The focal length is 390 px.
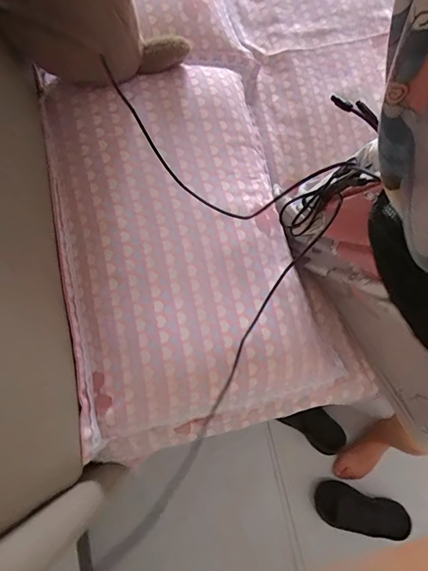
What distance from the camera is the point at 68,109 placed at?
0.665 meters

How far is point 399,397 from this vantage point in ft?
2.139

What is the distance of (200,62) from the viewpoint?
31.66 inches

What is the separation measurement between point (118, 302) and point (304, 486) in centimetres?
79.0

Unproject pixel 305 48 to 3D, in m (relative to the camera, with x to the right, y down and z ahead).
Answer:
(0.205, -0.529, 0.872)

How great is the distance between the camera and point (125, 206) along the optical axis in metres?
0.643

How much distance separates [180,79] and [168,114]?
3.59 inches

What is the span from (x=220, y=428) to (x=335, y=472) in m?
0.576

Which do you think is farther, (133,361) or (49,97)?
(49,97)

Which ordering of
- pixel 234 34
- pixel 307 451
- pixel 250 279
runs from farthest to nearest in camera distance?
pixel 307 451 → pixel 234 34 → pixel 250 279

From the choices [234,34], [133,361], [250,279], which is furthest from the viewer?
[234,34]

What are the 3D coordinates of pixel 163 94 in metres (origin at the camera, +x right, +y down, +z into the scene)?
(-0.092, -0.348, 0.712)

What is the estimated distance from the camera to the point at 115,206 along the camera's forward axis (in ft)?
2.111

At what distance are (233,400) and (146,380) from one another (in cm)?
14.3

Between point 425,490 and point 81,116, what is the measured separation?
118.5 centimetres

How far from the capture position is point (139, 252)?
0.624 metres

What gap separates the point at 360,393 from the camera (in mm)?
709

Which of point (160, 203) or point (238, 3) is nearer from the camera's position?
point (160, 203)

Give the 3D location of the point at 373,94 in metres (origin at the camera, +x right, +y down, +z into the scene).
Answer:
(0.347, -0.416, 0.850)

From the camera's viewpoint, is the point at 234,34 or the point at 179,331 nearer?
the point at 179,331

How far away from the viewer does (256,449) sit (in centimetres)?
107.2

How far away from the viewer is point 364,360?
0.706 m

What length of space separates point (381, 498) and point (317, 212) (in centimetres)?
83.4
